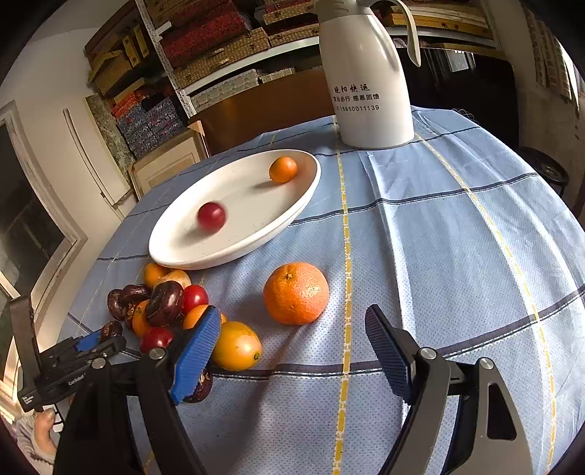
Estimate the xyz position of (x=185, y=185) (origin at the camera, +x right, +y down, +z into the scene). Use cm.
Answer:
(-27.5, -16.0, 50.6)

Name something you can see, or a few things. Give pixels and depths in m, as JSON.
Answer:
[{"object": "white thermos jug", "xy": [366, 80], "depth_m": 0.250}, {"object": "yellow-orange fruit", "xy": [237, 345], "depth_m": 0.135}, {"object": "blue checked tablecloth", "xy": [457, 236], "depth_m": 0.166}]

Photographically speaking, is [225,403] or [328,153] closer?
[225,403]

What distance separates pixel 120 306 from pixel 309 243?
251mm

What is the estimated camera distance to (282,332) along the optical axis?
0.17 meters

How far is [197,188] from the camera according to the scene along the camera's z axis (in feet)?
1.21

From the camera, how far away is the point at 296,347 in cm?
14.9

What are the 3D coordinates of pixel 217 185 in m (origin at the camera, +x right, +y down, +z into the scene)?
(-0.138, -0.114, 0.377)

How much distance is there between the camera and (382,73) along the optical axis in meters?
0.24

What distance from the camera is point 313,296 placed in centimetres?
14.6

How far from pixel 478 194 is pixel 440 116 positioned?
0.29 meters

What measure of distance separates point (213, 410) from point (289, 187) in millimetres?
272

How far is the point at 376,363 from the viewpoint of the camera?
0.12 m

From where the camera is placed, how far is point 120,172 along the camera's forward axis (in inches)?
45.16

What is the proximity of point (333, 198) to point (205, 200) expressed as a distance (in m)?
0.23

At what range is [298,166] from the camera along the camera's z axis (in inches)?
12.22

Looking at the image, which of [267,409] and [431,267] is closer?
[267,409]

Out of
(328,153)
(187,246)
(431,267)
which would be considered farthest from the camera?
(328,153)
